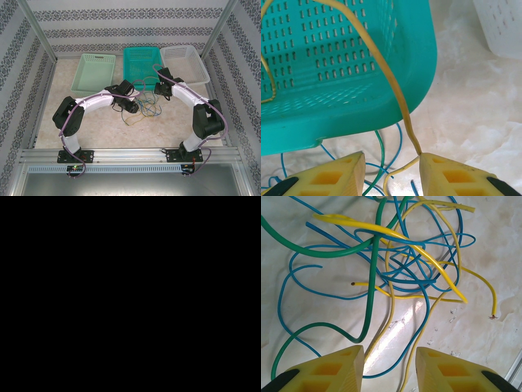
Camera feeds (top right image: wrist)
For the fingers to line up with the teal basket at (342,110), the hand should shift 2.4 cm left.
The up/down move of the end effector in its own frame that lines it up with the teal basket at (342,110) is 3.5 cm up.
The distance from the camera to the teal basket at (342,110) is 7.6 cm.
